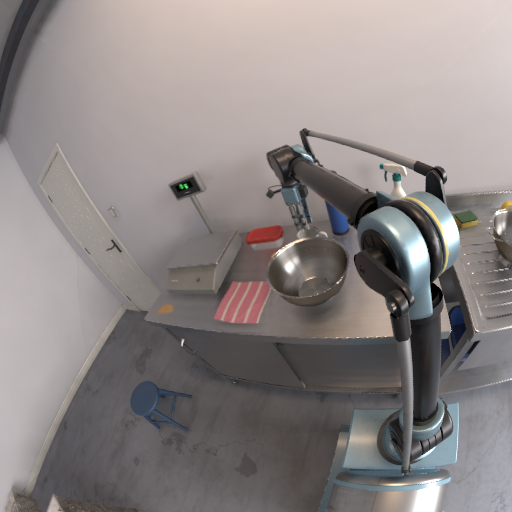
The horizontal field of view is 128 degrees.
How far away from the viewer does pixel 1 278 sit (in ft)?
4.37

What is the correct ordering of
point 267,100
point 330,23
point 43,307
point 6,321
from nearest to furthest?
point 330,23
point 267,100
point 6,321
point 43,307

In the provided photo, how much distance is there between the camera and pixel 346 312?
2.050ft

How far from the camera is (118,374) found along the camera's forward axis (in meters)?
1.93

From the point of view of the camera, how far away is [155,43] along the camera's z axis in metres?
0.61

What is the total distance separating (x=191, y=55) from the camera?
0.65 metres

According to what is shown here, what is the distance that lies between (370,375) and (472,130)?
112.5cm

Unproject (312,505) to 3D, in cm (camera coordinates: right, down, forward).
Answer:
(30.3, 133.9, 66.6)

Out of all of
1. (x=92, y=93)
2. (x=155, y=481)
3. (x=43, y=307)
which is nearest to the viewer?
(x=92, y=93)

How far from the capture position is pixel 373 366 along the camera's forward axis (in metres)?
0.77

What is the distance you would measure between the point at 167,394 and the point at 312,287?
4.435 feet

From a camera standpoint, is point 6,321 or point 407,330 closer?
point 407,330

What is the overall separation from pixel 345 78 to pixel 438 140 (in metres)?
0.42

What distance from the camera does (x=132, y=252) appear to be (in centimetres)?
175.0

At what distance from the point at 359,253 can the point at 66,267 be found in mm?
3080

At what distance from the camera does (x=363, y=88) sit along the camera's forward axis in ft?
1.94

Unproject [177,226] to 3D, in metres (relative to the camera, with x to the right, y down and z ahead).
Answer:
(-0.489, -0.184, 1.359)

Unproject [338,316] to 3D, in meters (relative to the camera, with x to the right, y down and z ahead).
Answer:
(0.243, 0.178, 0.626)

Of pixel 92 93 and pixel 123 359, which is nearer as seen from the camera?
pixel 92 93

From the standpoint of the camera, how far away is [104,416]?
152.6 cm

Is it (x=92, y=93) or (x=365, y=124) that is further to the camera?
(x=92, y=93)

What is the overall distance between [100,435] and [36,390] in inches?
41.67

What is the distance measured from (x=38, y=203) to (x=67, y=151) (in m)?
1.33
